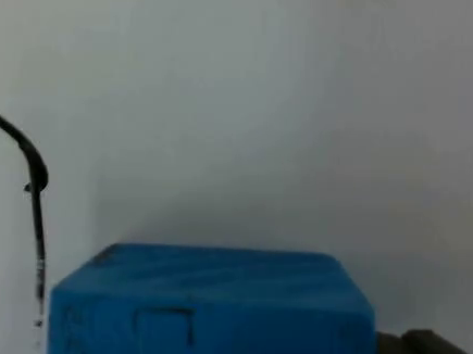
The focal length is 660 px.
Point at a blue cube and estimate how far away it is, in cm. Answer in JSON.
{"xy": [211, 344], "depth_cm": 9.9}
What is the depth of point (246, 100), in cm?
14.6
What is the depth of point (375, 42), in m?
0.14
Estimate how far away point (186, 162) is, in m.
0.15
